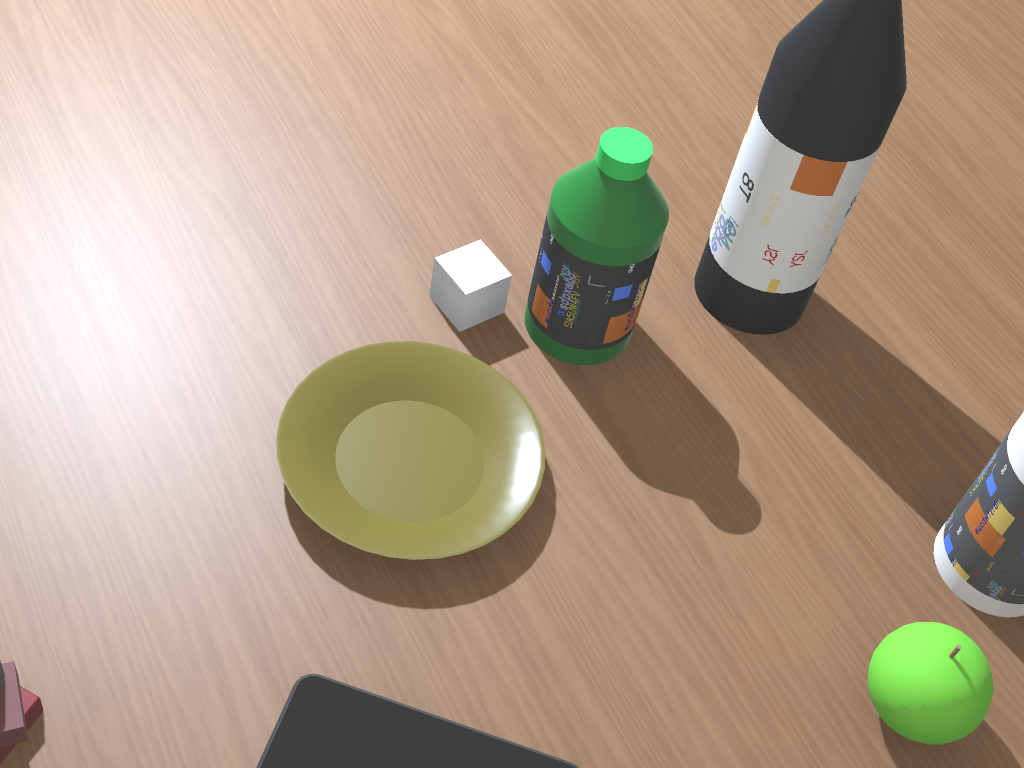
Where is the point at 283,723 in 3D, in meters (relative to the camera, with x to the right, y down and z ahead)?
(-0.111, 0.166, 0.663)

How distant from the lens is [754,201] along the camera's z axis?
811mm

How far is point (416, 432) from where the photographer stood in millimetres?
791

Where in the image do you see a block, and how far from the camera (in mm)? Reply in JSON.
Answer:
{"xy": [470, 285], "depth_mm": 828}

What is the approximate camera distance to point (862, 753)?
0.707m

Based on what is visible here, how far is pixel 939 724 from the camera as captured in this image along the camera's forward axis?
26.73 inches

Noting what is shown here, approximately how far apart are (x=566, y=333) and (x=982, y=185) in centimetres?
38.7

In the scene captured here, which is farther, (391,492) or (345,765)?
(391,492)

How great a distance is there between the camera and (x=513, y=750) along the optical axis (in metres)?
0.671

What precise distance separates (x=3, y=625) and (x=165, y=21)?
49.9 cm

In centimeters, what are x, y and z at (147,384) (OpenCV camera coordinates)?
(-21.2, 0.0, 79.0)

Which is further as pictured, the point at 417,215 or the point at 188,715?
the point at 417,215

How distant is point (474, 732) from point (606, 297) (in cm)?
26.6

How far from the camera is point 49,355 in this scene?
2.601 feet

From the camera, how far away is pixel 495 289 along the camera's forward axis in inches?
33.02

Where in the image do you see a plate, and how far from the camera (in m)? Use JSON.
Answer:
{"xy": [410, 450], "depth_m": 0.782}

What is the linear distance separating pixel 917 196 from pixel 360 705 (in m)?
0.574

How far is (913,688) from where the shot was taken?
68.0cm

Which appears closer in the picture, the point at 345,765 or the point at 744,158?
the point at 345,765
